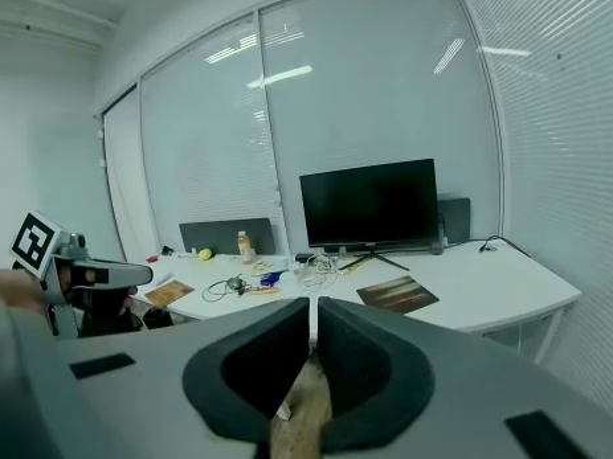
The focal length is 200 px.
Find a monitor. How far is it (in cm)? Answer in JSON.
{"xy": [384, 203], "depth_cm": 85.2}
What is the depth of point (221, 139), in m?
1.177
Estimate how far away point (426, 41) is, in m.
0.812
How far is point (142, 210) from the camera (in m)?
1.496
